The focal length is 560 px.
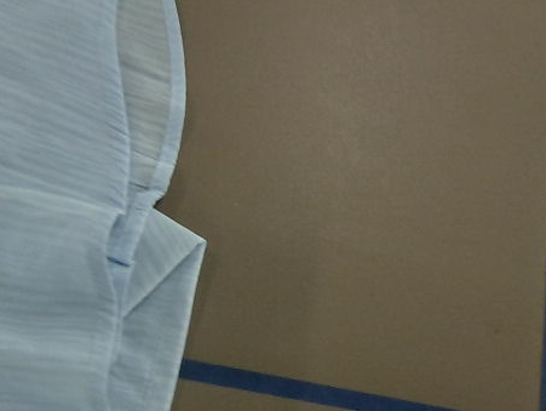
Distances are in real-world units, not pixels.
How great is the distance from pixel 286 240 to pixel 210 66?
110 millimetres

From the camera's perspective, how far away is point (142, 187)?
293 mm

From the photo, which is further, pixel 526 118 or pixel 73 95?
pixel 526 118

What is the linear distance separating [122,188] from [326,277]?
115 mm

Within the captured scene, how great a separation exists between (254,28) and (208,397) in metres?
0.21

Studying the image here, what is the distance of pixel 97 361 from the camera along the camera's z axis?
261mm

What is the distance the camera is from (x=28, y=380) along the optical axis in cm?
25.4

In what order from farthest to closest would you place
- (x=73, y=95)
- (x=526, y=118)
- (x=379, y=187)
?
(x=526, y=118)
(x=379, y=187)
(x=73, y=95)

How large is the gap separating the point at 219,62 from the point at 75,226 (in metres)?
0.13

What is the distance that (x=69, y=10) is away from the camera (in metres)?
0.31

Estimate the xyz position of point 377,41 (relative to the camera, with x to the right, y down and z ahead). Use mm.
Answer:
(65, -101, 351)

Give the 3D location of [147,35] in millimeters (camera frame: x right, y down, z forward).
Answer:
(-70, -95, 323)

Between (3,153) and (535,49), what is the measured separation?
329 millimetres

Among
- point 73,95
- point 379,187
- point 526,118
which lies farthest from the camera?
point 526,118

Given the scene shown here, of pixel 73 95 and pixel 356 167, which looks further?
pixel 356 167

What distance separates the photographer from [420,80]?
348 mm

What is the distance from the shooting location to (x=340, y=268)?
0.30m

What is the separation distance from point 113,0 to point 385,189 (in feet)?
0.61

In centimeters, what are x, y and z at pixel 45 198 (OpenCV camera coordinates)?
(-10.9, -0.3, 27.5)

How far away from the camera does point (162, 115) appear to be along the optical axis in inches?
12.28

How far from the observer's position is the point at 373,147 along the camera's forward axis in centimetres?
32.9

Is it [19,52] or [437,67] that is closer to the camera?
[19,52]

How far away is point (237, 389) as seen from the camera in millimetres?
273
